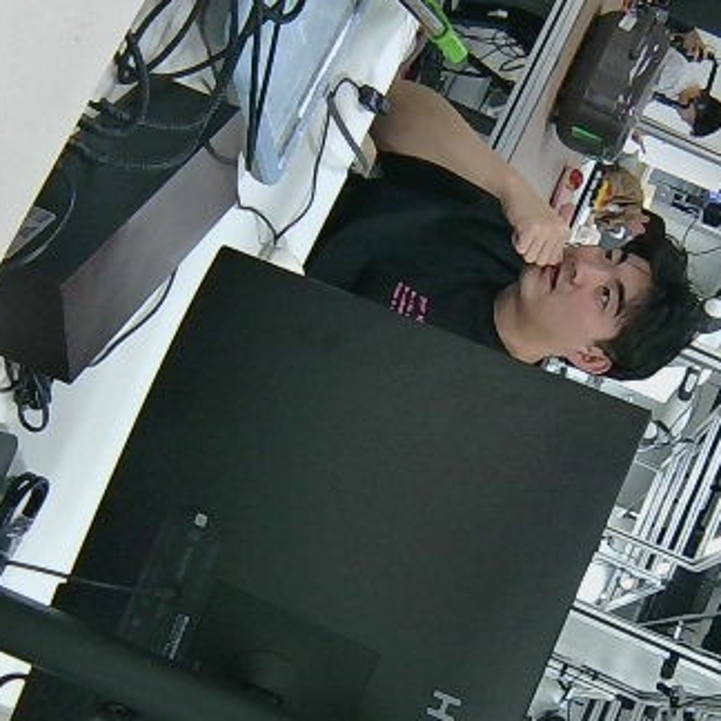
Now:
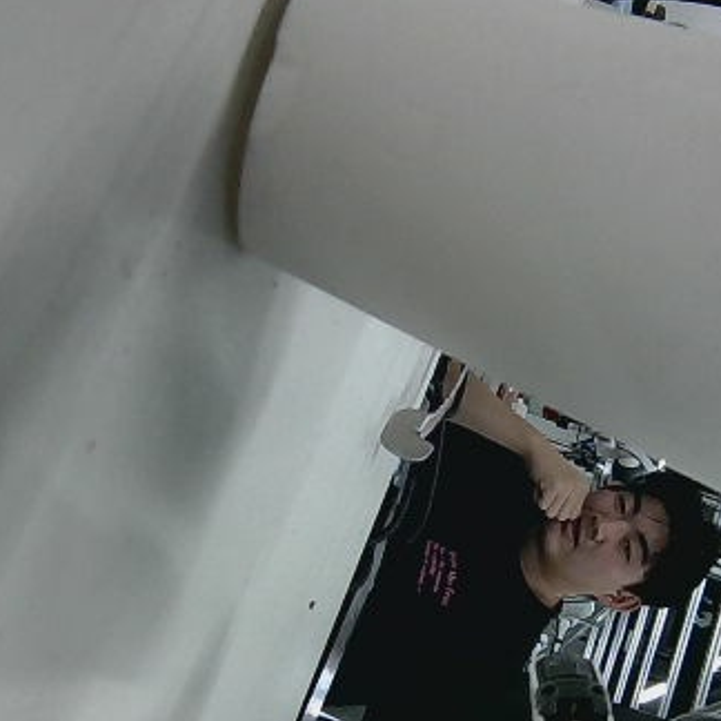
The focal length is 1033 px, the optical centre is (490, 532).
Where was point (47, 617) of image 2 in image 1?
out of view
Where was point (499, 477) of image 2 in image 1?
[482, 221]
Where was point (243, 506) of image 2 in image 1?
out of view
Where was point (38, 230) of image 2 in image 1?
out of view
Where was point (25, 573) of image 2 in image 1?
out of view
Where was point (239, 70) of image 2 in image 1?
out of view
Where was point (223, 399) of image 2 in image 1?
out of view
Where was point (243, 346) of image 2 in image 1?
out of view
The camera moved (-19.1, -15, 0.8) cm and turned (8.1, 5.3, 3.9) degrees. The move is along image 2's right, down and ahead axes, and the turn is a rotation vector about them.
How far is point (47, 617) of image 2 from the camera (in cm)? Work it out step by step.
Match in image 1: out of view, so can't triangulate
Depth by eye ≈ 15.5 cm
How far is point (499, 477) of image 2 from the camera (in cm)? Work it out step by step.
Match in image 1: (482, 221)
Lens distortion: small
Corrected for the turn = (482, 221) rotated by (-8.1, -5.3, -3.9) degrees = (372, 378)
Disparity in x = 372 - 499 = -127 px
Pixels from centre = 372 - 490 = -118 px
Depth = (focal length × move right - pixels from centre × move ahead) / disparity = (1033 × (-19.1) - (-118) × 0.8) / (-127) = (-19730.3 - (-94.4)) / (-127) = -19635.9 / (-127) = 154.6 cm
